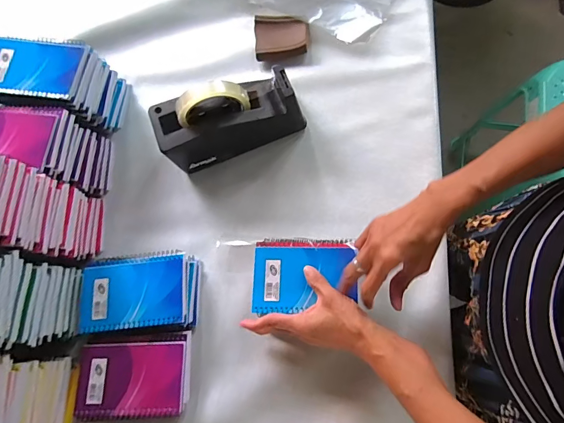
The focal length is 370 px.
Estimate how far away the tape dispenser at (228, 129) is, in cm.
53.5
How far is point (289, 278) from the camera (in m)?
0.462
